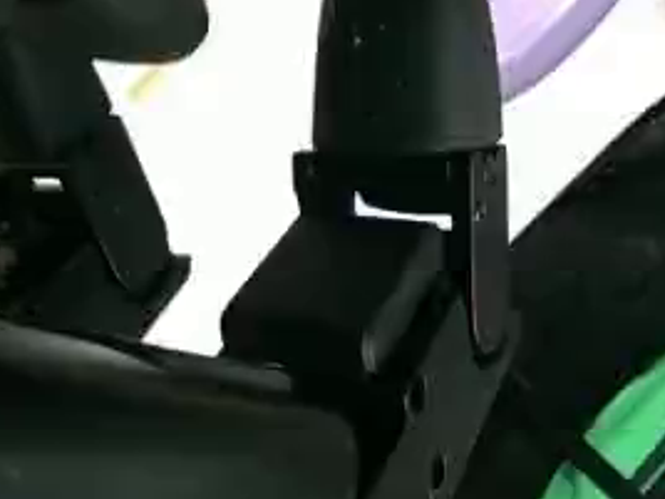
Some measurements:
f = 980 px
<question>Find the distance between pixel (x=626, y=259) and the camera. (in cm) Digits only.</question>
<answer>97.6</answer>
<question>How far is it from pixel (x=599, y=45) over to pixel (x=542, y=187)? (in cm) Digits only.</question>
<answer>10.8</answer>
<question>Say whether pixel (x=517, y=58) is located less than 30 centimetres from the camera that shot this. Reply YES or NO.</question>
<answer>NO.</answer>
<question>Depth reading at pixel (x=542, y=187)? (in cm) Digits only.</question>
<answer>62.1</answer>
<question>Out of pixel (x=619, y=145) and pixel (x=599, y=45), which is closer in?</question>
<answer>pixel (x=599, y=45)</answer>
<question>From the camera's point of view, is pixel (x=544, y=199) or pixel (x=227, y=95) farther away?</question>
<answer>pixel (x=544, y=199)</answer>
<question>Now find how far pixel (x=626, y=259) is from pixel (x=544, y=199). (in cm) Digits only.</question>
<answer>37.8</answer>
